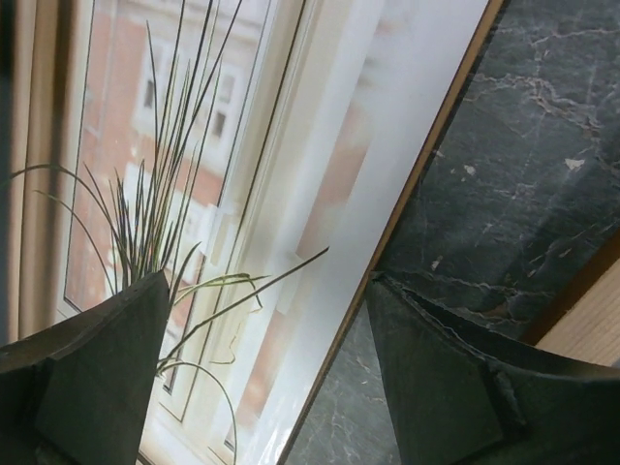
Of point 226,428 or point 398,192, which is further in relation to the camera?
point 226,428

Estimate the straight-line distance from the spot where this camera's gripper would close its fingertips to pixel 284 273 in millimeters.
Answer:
25

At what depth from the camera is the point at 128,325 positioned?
0.103 metres

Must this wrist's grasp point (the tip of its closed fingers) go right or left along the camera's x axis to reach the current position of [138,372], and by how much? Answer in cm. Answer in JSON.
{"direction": "left", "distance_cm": 3.2}

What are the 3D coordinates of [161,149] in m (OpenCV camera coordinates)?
(-0.070, -0.039, 0.190)

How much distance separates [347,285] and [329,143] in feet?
0.174

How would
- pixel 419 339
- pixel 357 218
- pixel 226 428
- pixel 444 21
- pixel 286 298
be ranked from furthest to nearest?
pixel 226 428 → pixel 286 298 → pixel 357 218 → pixel 444 21 → pixel 419 339

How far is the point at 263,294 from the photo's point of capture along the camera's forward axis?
0.180 metres

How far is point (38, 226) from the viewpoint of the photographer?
25.2 cm

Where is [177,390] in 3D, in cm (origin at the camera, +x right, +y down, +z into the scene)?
(-7.1, 8.5, 21.9)

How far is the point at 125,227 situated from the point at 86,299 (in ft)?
0.217

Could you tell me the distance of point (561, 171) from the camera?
123 mm

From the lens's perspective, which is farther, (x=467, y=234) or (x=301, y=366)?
(x=301, y=366)

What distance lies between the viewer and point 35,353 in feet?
0.240

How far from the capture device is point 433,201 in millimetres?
141

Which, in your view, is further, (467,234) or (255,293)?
(255,293)

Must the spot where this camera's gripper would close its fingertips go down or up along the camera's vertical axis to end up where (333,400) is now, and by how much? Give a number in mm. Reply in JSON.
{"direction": "down", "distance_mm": 53}

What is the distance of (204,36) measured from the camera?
0.545 ft

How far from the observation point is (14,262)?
27.7 cm

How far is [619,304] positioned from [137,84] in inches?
7.71

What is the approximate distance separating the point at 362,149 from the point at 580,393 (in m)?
0.108

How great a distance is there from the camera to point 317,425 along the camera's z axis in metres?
0.183

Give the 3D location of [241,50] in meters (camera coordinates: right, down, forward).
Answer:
(-0.027, -0.070, 0.160)

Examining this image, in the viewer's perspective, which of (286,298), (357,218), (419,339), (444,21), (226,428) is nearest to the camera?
(419,339)

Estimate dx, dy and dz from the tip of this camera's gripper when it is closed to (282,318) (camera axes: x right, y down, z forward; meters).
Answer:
(0.004, 0.019, 0.030)

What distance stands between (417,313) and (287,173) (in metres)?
0.080

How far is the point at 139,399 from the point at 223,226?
3.41 inches
